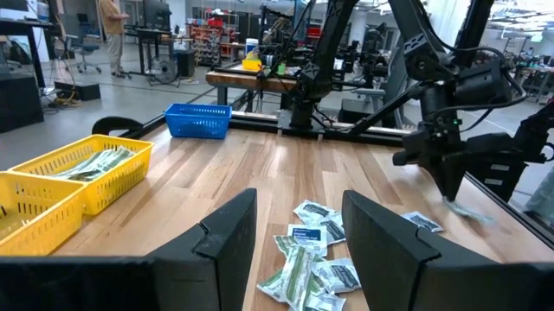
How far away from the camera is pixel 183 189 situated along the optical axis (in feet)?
1.50

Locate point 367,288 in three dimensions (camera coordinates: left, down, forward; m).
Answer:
(-0.028, 0.041, 0.087)

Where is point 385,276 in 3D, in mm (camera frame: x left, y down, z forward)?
(-29, 32, 75)

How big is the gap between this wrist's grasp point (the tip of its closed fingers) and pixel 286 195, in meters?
0.36

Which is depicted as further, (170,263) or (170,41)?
(170,41)

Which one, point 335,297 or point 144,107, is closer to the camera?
point 335,297

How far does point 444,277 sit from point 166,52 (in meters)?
4.86

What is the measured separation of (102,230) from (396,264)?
0.38m

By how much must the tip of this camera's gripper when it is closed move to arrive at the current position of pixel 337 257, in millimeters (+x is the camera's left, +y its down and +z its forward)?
(-61, 102, 233)

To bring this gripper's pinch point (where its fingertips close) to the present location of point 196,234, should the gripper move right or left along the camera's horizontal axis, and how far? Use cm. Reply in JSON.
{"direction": "left", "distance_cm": 3.0}

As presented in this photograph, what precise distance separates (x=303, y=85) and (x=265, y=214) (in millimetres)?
404

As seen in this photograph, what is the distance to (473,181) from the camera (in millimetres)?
583

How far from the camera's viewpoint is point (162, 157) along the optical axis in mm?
564

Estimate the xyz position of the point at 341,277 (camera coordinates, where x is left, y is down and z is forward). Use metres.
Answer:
(-0.069, 0.131, 0.309)

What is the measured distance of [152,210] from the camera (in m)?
0.40

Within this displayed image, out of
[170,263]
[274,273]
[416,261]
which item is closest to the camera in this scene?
[170,263]

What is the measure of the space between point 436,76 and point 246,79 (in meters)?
0.83

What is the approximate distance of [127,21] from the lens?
4.08m

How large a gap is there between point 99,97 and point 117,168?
3805 mm

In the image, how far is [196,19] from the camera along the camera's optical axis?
3.91m

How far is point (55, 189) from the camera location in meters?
0.34

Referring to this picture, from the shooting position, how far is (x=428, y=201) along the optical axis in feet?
1.62

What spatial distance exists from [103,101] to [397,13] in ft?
12.27

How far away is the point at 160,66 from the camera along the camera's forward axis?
13.291 ft

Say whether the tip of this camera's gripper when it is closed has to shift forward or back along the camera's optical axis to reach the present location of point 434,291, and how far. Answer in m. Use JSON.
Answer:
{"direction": "back", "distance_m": 0.054}

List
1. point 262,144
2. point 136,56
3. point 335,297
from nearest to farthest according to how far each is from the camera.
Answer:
point 335,297 < point 262,144 < point 136,56

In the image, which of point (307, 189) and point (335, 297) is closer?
point (335, 297)
